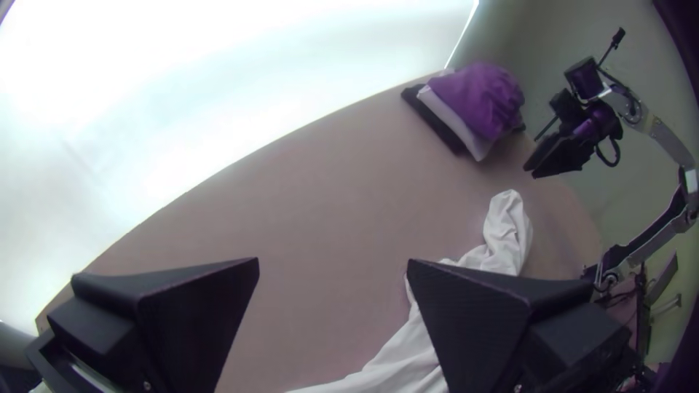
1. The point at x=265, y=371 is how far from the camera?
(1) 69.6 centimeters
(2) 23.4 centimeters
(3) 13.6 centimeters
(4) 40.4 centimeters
2
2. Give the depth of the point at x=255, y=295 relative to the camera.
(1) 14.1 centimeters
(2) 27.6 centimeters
2
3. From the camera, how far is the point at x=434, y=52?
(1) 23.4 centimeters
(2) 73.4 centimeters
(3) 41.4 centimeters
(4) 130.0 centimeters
2
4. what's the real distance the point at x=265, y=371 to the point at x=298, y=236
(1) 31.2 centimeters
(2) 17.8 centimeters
2
